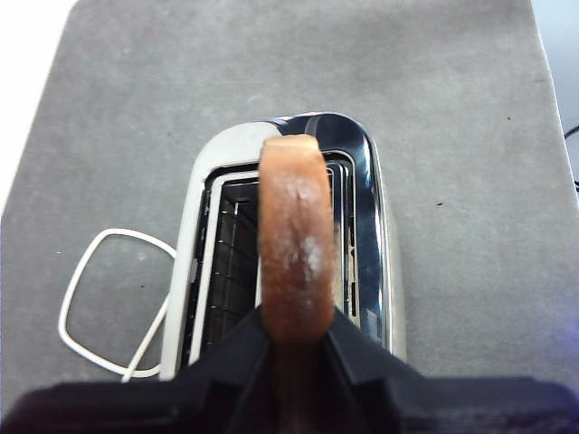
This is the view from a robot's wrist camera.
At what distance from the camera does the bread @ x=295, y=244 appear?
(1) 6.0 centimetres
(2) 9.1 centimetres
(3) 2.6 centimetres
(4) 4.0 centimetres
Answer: (2) 9.1 centimetres
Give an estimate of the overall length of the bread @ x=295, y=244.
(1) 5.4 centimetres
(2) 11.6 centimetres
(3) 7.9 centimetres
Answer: (1) 5.4 centimetres
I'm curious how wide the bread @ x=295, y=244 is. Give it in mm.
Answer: 17 millimetres
